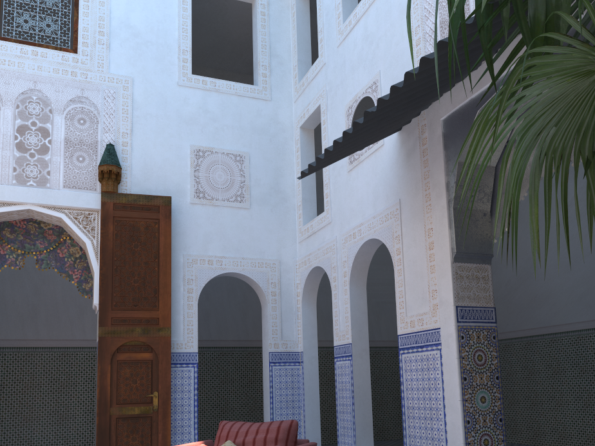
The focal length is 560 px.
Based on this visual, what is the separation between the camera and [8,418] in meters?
6.02

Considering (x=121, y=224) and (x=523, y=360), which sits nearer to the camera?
(x=121, y=224)

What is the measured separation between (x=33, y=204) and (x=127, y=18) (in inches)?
76.4

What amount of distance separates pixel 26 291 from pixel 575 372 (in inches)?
249

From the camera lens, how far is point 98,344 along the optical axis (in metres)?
4.40

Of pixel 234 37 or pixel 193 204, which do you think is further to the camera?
pixel 234 37

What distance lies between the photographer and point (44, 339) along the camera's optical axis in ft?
21.0

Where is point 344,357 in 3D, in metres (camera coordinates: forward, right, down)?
(4.27, 0.37, 1.04)

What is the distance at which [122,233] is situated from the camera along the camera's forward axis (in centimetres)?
472

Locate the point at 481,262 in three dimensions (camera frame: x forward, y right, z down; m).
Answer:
(3.24, 1.06, 0.23)

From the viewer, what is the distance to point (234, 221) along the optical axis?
5.22 m

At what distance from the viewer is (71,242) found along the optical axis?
4901mm

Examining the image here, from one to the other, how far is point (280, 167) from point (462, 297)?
2.81 meters

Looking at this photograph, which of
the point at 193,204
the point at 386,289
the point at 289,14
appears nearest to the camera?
the point at 193,204

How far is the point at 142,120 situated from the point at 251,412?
12.8ft

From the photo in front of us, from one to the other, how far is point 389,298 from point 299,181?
11.4 feet

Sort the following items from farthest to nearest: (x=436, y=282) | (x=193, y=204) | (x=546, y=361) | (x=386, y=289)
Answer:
(x=386, y=289), (x=546, y=361), (x=193, y=204), (x=436, y=282)

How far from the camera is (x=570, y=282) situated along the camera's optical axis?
21.0ft

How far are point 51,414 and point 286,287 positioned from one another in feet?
10.8

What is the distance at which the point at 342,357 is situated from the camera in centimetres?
431

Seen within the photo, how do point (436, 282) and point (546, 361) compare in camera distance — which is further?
point (546, 361)

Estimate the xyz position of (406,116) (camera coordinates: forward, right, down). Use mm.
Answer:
(3439, 636, -617)

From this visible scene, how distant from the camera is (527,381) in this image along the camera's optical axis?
676 centimetres
